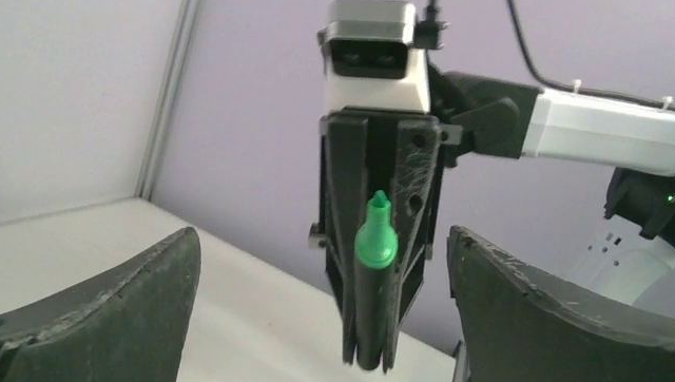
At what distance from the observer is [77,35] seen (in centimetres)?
70.2

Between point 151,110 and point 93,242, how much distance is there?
328 mm

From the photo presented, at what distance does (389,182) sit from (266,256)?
71.9cm

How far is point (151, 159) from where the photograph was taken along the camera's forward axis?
0.968 metres

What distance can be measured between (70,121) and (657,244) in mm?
832

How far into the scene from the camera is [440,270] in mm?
825

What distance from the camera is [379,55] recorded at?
0.233m

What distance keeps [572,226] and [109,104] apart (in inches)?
32.82

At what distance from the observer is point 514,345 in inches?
3.86

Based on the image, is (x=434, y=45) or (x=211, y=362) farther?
(x=211, y=362)

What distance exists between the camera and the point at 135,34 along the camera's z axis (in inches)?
31.84

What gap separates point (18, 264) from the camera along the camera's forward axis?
60.0 cm

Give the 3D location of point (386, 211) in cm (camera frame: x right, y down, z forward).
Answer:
(1.9, 0.8, 17.7)

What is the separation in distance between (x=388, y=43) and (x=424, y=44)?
1.9 cm

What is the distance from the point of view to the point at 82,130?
2.550ft

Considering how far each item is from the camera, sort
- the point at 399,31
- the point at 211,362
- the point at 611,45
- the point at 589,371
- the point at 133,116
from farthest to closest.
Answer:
1. the point at 133,116
2. the point at 611,45
3. the point at 211,362
4. the point at 399,31
5. the point at 589,371

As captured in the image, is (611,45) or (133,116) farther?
(133,116)

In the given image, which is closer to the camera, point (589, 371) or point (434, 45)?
point (589, 371)

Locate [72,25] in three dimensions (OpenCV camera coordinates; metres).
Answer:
(-0.413, -0.257, 0.688)

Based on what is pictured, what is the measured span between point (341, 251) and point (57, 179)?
28.17 inches

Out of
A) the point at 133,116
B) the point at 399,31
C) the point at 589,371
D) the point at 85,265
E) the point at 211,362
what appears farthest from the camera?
the point at 133,116

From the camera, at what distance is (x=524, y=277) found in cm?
10.1

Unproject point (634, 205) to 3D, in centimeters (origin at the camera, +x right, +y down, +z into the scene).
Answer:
(28.4, 1.4, 43.6)
